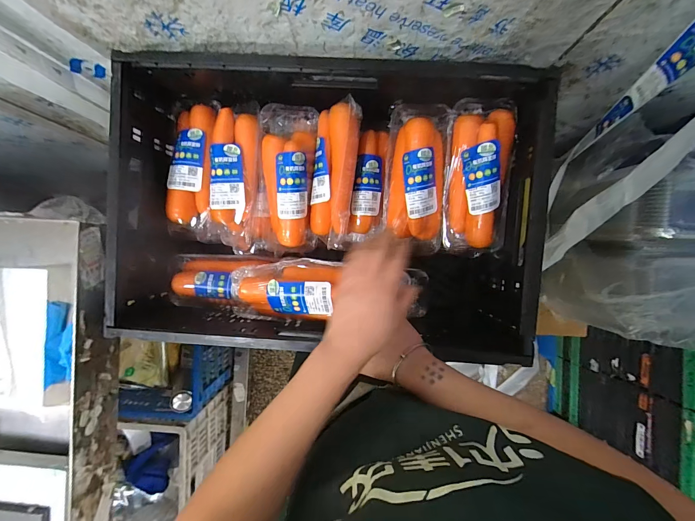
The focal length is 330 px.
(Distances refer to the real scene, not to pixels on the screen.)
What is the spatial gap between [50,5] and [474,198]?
570 millimetres

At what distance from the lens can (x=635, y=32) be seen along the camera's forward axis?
1.412 ft

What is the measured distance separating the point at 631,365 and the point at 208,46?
3.692 feet

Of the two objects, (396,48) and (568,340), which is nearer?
(396,48)

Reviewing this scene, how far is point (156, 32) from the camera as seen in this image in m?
0.432

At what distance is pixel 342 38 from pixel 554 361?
3.841 feet

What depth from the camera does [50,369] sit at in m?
0.454

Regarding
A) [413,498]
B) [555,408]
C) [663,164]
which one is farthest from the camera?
[555,408]

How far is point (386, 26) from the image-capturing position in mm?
407

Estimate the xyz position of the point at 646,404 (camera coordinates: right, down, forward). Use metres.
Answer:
(0.713, 0.345, 0.789)

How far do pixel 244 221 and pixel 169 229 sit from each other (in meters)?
0.140

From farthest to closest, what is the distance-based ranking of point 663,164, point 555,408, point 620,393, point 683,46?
point 555,408
point 620,393
point 663,164
point 683,46

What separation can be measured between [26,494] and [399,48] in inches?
30.81

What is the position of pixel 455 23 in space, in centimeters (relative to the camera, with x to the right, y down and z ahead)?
(13.1, -28.7, 40.0)

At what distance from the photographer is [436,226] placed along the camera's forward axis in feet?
1.744

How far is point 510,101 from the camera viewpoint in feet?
1.633

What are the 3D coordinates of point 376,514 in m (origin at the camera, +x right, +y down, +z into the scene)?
(0.020, 0.170, 0.222)

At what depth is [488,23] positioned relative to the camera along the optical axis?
0.402 meters

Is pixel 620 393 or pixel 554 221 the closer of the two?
pixel 554 221

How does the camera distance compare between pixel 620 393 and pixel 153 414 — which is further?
pixel 153 414

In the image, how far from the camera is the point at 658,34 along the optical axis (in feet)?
1.390

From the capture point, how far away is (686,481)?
28.17 inches

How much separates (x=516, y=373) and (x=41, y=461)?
4.398 feet
